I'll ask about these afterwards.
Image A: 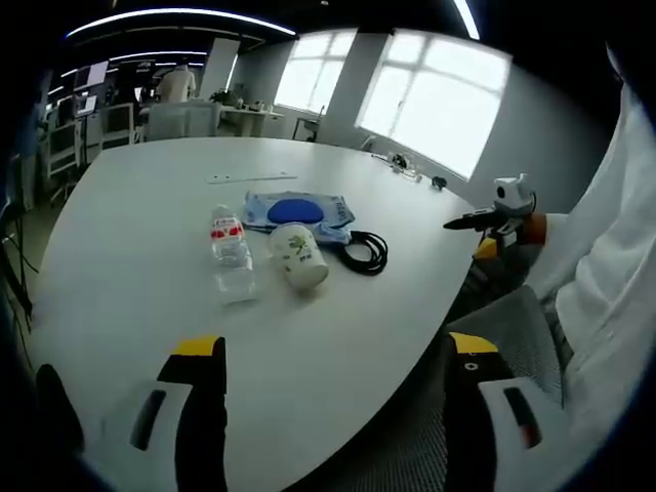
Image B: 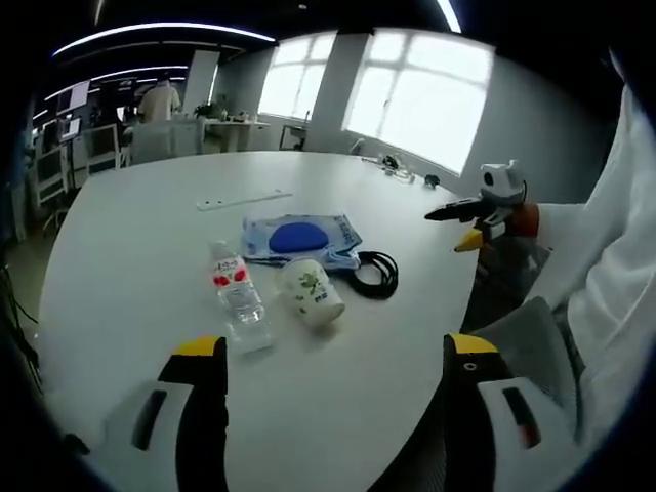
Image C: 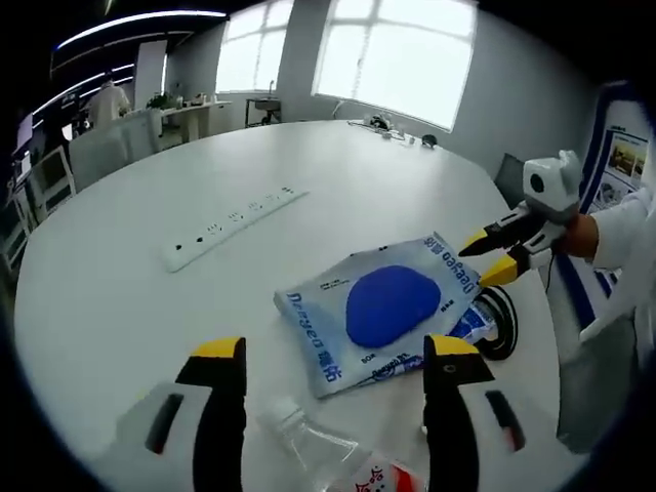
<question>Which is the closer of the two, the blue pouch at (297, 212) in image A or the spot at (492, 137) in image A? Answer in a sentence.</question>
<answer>Comparing the blue pouch at (297, 212) in image A and the spot at (492, 137) in image A, the smaller distance from the camera belongs to the blue pouch at (297, 212) in image A.</answer>
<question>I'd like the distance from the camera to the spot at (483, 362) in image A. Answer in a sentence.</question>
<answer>The distance from the camera to the spot at (483, 362) in image A comes out to 6.6 centimeters.</answer>
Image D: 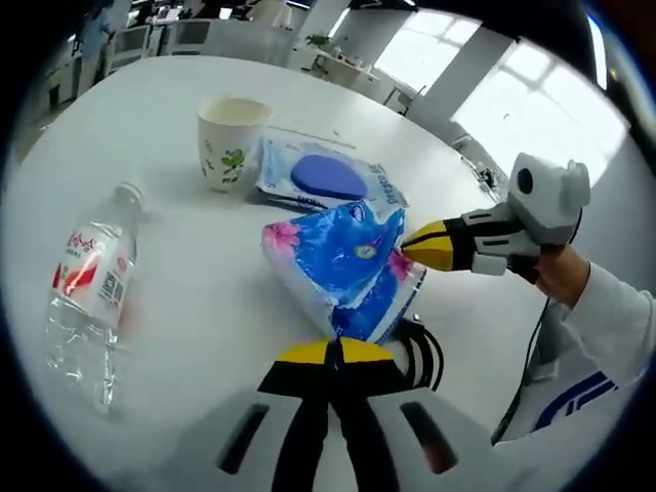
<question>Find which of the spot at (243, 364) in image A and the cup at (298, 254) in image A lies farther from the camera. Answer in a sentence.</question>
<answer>Depth comparison of the spot at (243, 364) in image A and the cup at (298, 254) in image A: the farther is the cup at (298, 254) in image A.</answer>
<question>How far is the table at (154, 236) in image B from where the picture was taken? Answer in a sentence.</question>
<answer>In camera coordinates, the table at (154, 236) in image B has a depth of 31.9 centimeters.</answer>
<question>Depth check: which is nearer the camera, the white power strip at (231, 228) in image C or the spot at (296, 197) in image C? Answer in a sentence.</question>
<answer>Comparing the white power strip at (231, 228) in image C with the spot at (296, 197) in image C, the nearer to the camera is the white power strip at (231, 228) in image C.</answer>
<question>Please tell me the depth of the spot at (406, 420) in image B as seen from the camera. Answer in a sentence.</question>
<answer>The camera sees the spot at (406, 420) in image B at a depth of 18.1 centimeters.</answer>
